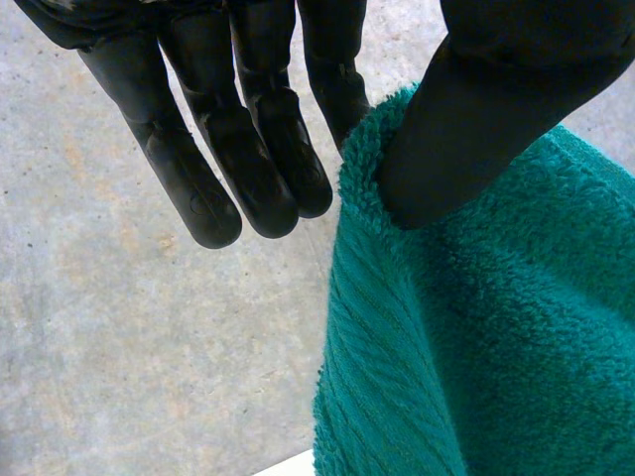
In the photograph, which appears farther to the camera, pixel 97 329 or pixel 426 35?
pixel 426 35

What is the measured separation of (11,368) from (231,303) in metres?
0.34

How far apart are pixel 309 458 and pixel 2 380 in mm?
486

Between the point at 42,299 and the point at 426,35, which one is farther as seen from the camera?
the point at 426,35

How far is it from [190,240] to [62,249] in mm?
199

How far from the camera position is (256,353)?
66.4cm

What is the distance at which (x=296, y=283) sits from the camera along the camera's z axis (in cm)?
69.4

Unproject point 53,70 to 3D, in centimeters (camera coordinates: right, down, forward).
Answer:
(-44.8, -28.9, 65.2)

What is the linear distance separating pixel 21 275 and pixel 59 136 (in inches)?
9.19

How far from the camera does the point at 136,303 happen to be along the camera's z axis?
0.64m

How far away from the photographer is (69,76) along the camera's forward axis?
65.6 centimetres

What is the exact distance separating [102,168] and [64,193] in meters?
0.07

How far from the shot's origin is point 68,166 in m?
0.64

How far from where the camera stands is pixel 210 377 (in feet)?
2.11

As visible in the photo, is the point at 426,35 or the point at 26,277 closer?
the point at 26,277

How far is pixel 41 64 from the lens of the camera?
2.130ft

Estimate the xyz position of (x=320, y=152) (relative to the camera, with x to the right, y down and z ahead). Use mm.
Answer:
(5, -166, 727)

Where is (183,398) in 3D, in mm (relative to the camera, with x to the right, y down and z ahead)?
(-221, 256, 632)

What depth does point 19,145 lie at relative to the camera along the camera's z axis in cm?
62.7

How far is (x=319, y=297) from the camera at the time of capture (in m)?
0.70

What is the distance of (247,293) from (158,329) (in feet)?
0.51
